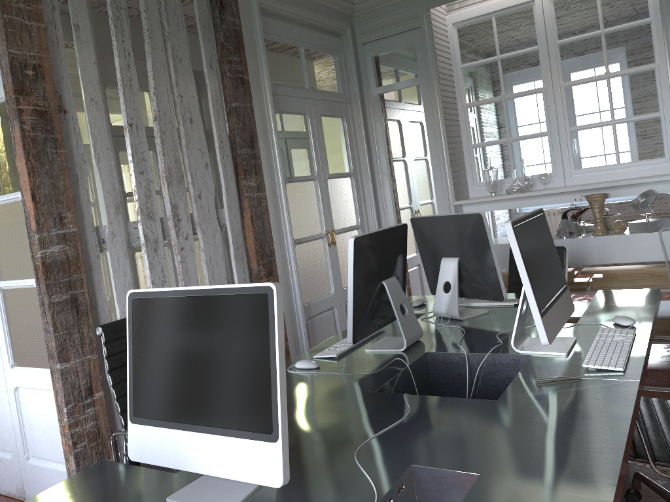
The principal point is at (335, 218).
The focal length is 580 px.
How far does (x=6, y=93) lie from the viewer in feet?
7.49

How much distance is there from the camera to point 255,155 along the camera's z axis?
11.4ft

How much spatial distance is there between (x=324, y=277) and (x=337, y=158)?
3.03 feet

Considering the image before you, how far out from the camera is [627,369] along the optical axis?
175cm

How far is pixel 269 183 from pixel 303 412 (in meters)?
1.97

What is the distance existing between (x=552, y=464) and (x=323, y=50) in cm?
360

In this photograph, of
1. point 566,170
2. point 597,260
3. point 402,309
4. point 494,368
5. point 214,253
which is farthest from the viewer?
point 566,170

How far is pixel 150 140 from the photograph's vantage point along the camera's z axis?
4.78 metres

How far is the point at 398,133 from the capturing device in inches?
210

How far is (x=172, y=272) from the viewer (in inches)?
191

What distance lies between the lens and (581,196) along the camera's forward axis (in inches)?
161

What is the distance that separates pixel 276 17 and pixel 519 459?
10.9 feet

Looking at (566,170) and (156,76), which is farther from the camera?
(566,170)

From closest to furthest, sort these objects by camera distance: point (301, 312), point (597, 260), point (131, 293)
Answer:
point (131, 293) → point (301, 312) → point (597, 260)

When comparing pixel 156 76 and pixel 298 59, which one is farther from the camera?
pixel 298 59

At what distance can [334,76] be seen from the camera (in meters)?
4.46

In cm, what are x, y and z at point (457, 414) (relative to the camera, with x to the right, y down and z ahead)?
(34, 54, 160)

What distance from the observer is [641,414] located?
2067 millimetres

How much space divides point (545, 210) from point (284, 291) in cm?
205

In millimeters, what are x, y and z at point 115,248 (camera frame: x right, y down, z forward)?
(-995, 133, 2626)

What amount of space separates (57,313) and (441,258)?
1.70 metres

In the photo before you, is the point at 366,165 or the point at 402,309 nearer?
the point at 402,309

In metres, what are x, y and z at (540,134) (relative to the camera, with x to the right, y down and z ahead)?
(1.54, -0.63, 4.33)
